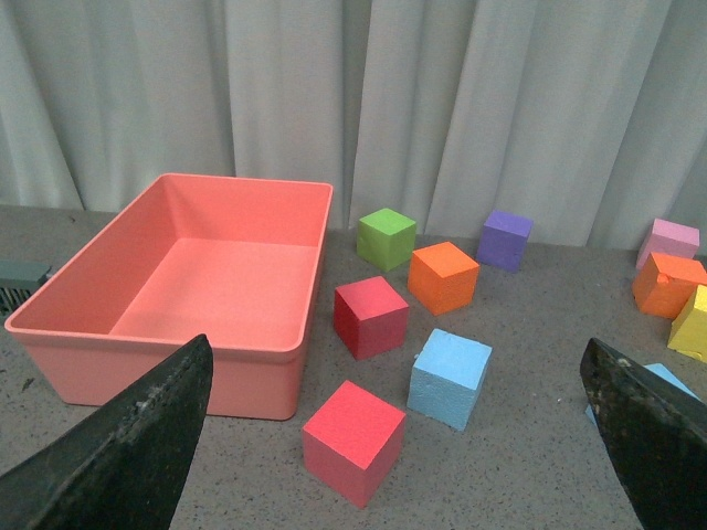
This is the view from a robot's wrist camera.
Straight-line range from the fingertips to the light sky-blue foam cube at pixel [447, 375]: 12.0 inches.
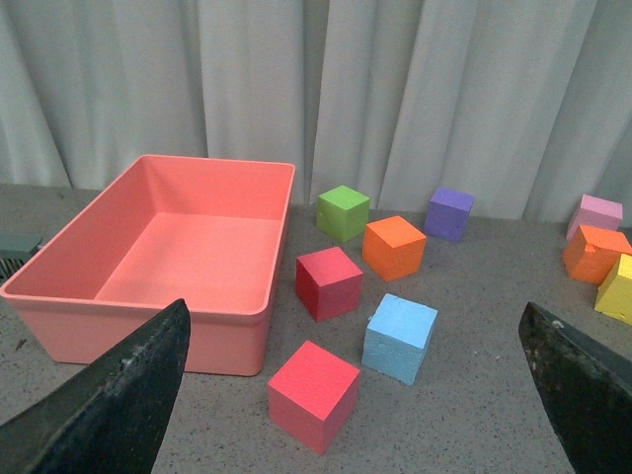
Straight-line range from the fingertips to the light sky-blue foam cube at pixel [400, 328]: 12.2 inches.
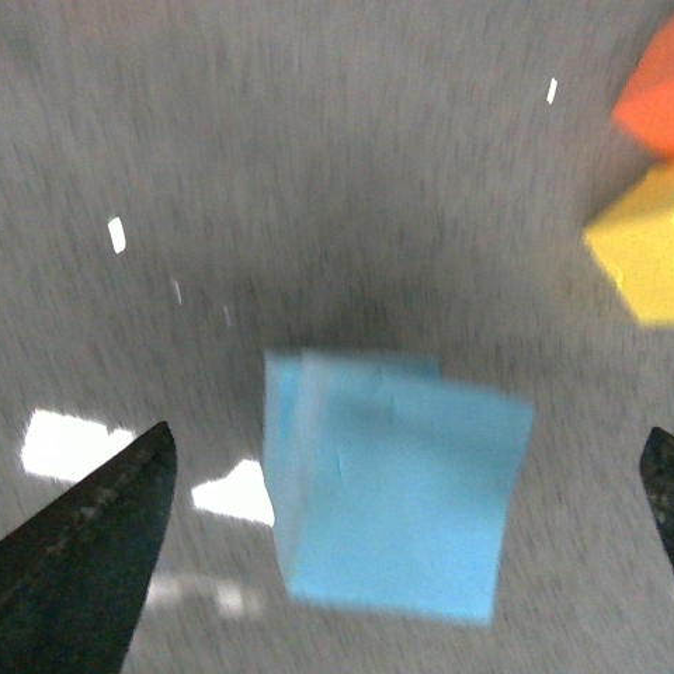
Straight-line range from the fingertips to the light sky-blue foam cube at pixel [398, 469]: 1.4 inches.
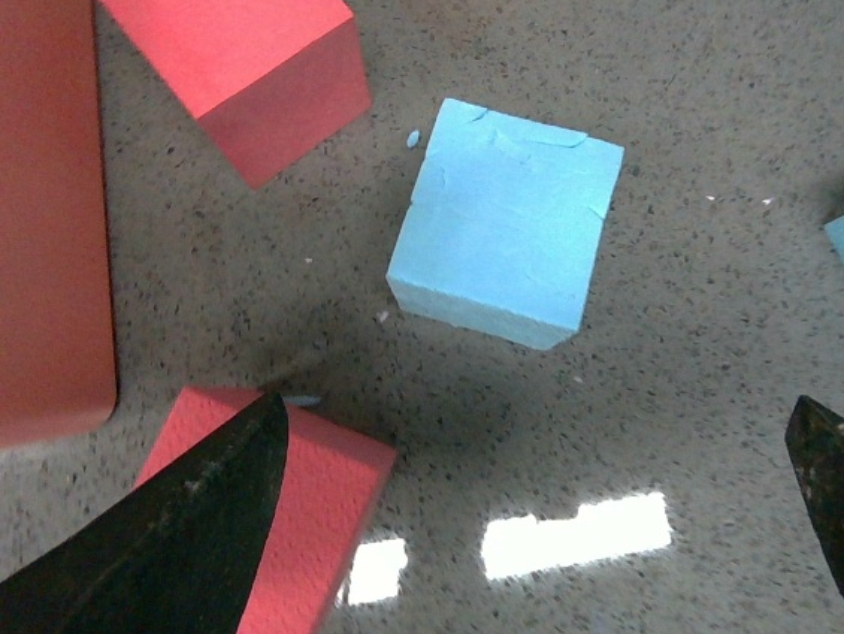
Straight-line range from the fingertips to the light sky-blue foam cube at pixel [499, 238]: 3.3 inches.
